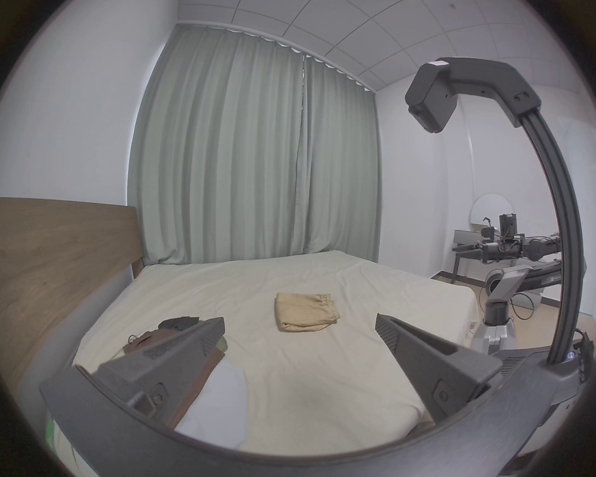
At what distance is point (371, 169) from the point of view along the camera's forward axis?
80.57 inches

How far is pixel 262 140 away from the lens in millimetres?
1349

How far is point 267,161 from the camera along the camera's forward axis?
140.7 centimetres

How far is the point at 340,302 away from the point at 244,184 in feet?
3.90

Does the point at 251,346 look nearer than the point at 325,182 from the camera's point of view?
Yes

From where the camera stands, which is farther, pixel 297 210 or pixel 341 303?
pixel 297 210

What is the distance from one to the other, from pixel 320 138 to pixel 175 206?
1.57 meters

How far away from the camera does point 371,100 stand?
1956mm

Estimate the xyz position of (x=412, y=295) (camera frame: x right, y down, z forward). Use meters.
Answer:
(0.642, 0.317, 0.768)

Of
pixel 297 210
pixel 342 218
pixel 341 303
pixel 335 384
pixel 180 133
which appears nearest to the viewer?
pixel 335 384

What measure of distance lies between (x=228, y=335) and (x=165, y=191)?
3.852 ft

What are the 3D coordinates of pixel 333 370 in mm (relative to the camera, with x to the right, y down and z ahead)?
(100, 370, 374)

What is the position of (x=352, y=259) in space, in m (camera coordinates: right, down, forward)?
(0.548, 0.207, 1.584)

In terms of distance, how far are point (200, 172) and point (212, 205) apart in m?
0.29

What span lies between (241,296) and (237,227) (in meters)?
0.76

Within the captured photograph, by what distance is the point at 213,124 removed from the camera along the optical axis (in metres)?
1.12

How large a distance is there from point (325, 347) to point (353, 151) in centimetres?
211.4

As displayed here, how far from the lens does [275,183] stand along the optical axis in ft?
4.93

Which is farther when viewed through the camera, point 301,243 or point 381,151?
point 381,151

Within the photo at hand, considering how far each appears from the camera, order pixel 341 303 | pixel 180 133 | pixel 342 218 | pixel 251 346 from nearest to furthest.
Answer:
pixel 251 346
pixel 341 303
pixel 180 133
pixel 342 218

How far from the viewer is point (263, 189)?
4.681 feet

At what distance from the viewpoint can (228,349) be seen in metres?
0.43

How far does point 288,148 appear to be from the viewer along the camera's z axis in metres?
1.50
